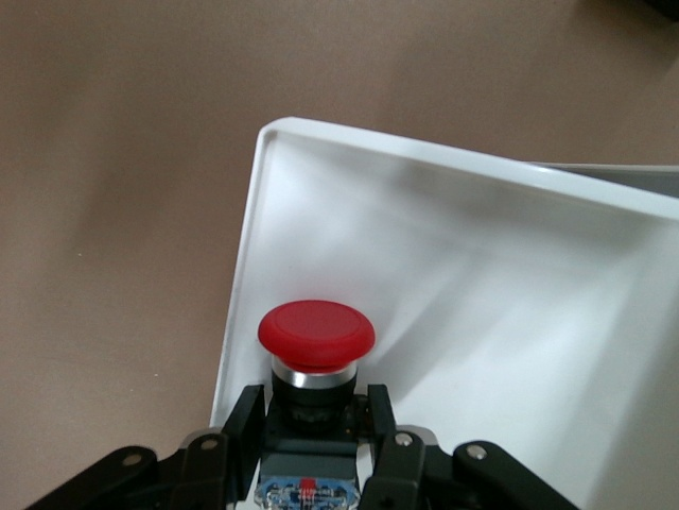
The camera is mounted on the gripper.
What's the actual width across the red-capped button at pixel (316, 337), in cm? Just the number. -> 3.8
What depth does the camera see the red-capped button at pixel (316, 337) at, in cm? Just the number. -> 13.2
